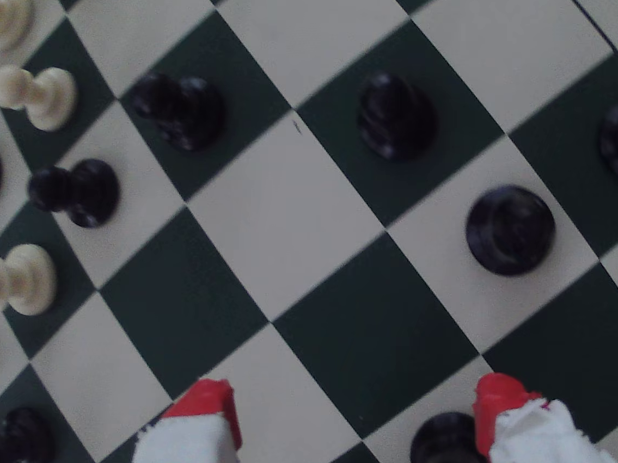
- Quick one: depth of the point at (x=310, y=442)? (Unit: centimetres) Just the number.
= 16.0
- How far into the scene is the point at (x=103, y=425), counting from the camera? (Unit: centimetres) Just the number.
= 17.3
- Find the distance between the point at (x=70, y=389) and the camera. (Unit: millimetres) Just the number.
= 176
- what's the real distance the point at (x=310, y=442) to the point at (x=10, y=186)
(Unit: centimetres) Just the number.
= 11.4
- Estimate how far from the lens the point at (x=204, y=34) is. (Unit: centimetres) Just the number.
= 16.3
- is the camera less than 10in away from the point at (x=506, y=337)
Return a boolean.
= True
